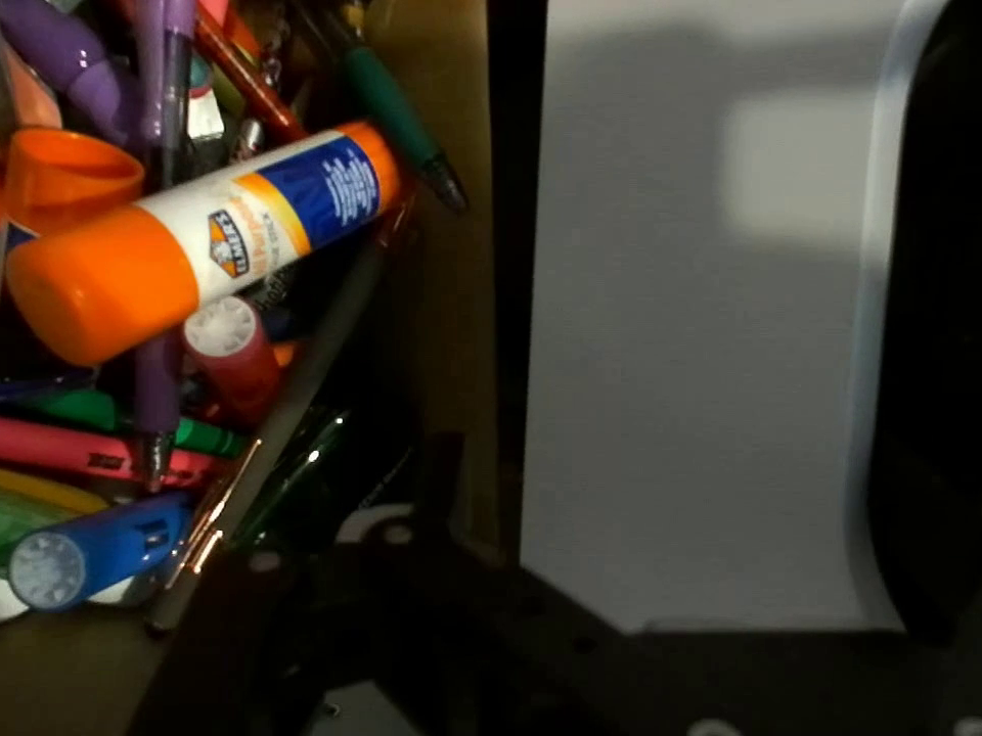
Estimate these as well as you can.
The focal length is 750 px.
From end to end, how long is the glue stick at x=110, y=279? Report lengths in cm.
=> Around 9.7 centimetres.
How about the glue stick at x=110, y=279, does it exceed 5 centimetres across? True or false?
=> False.
